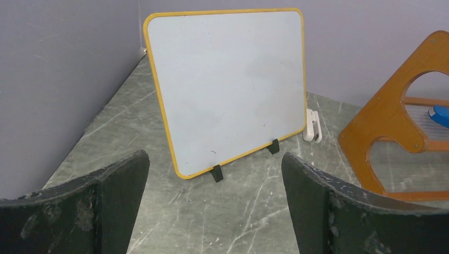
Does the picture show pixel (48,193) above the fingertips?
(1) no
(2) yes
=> (1) no
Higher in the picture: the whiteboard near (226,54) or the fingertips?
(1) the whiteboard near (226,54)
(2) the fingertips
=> (1) the whiteboard near (226,54)
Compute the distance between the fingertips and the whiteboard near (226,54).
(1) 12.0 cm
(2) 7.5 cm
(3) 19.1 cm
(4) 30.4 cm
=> (4) 30.4 cm
